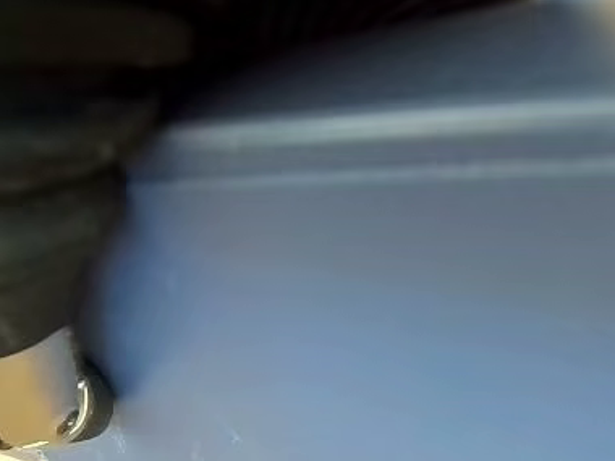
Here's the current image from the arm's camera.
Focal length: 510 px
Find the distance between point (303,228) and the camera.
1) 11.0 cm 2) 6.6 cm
2) 6.6 cm
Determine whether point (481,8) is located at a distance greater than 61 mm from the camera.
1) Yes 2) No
1) Yes
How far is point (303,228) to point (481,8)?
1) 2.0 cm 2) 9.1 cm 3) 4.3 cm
3) 4.3 cm
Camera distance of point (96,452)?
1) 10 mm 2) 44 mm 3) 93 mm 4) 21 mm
3) 93 mm
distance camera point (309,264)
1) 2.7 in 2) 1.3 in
1) 2.7 in
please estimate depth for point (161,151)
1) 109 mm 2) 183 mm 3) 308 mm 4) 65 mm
4) 65 mm
